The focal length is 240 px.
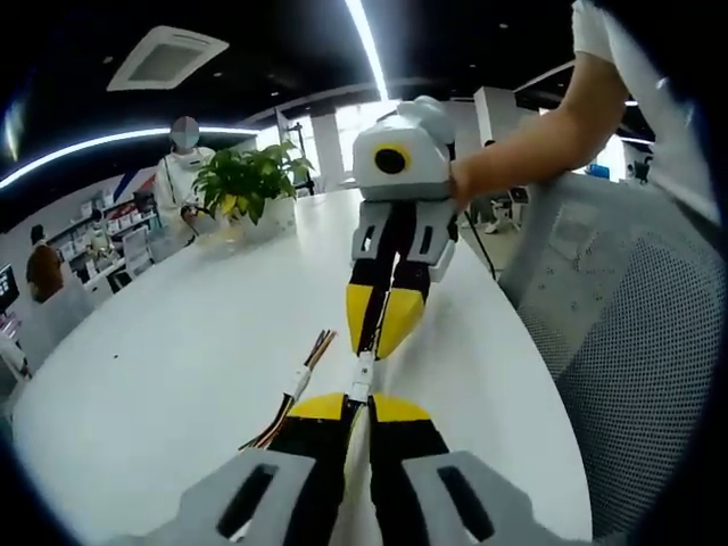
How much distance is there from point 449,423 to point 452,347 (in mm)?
82

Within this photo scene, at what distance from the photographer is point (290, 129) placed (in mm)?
1818

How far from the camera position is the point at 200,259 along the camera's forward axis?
0.678 m

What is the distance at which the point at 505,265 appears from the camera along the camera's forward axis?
29.1 cm

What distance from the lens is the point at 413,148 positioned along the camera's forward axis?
0.477ft

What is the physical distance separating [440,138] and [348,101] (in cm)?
571.1

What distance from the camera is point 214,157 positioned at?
599 millimetres

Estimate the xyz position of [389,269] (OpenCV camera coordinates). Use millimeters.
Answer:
(22, -11, 188)

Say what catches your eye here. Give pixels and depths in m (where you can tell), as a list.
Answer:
- potted plant [250,181]: 0.588 m
- white table [147,375]
- small white JST connector [362,375]: 0.136 m
- grey mesh chair [637,342]
- spare cable [298,387]

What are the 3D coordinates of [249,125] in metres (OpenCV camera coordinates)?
(-2.700, -3.808, 4.430)

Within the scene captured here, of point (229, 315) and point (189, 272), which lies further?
point (189, 272)

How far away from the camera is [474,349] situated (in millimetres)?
200

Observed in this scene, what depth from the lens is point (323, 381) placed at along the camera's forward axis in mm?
197

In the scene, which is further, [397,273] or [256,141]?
[256,141]

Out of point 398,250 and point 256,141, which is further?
point 256,141

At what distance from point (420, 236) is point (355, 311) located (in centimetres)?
7.3

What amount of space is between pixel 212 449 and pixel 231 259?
1.797 feet

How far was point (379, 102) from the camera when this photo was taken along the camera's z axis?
4275 mm
